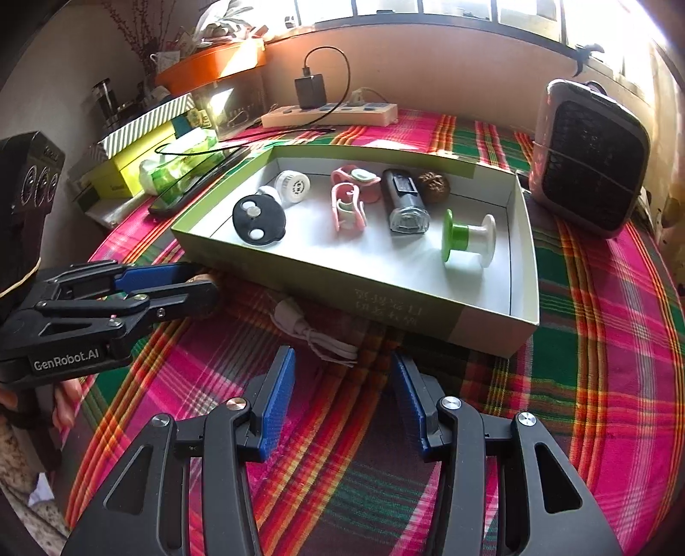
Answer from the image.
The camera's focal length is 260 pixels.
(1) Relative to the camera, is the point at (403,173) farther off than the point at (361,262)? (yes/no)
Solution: Yes.
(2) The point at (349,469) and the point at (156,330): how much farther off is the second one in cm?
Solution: Estimated 6.1 centimeters.
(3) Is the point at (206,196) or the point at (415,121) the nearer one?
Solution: I'd say the point at (206,196).
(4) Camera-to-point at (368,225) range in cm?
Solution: The depth is 19.3 centimeters.
